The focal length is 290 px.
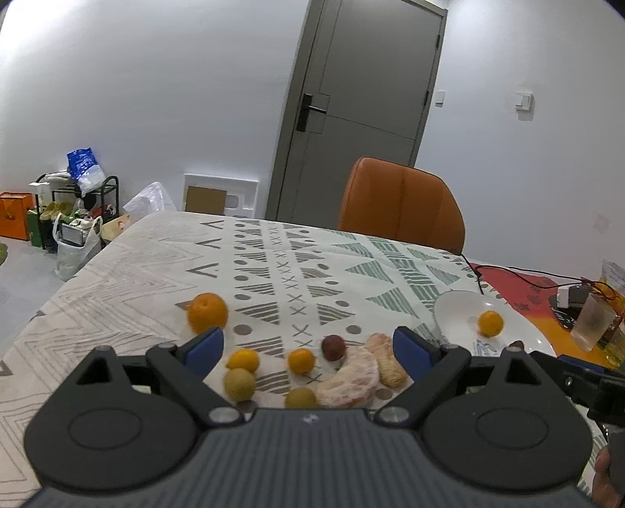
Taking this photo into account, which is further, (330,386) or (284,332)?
(284,332)

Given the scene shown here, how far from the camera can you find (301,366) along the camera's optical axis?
24.7cm

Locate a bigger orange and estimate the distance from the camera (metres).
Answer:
[207, 312], 0.257 metres

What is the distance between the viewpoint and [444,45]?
1.37 metres

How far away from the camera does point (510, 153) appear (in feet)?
3.19

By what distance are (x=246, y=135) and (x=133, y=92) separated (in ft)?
2.64

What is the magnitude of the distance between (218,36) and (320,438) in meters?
1.87

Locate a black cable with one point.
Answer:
[507, 269]

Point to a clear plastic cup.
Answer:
[593, 321]

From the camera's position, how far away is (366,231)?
0.82 meters

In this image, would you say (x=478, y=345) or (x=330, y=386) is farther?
(x=478, y=345)

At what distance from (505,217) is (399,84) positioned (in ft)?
3.56

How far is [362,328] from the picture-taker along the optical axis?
333 mm

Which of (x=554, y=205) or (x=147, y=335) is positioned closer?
(x=147, y=335)

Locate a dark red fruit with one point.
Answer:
(332, 347)

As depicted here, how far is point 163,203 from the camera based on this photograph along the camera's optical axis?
1452 mm

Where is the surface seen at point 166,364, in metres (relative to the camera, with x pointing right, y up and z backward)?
(-0.045, -0.032, -0.079)

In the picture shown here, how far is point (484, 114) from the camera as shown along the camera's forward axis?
111.7 centimetres

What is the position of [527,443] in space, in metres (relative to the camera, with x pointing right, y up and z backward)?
(0.046, -0.039, -0.039)

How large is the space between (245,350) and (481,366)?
0.657ft

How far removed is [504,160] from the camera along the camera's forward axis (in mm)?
1017

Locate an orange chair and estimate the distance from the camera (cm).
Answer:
(402, 205), 90.5 cm
